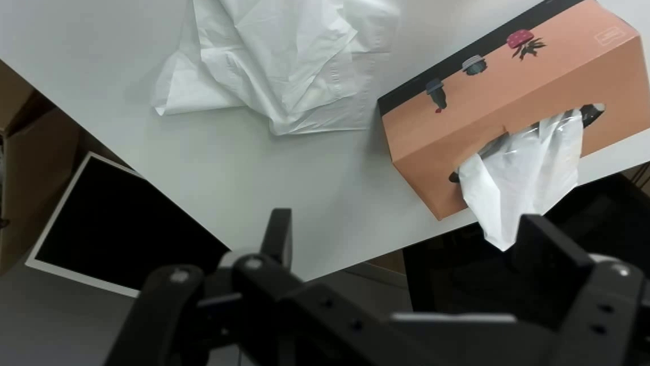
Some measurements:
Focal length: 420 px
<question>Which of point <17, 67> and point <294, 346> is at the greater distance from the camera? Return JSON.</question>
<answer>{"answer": "point <17, 67>"}</answer>
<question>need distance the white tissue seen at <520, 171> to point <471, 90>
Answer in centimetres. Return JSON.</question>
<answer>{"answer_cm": 9.5}</answer>
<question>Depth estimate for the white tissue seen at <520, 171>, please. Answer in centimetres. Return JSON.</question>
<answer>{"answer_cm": 41.5}</answer>
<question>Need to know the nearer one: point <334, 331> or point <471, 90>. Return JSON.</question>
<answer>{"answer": "point <334, 331>"}</answer>
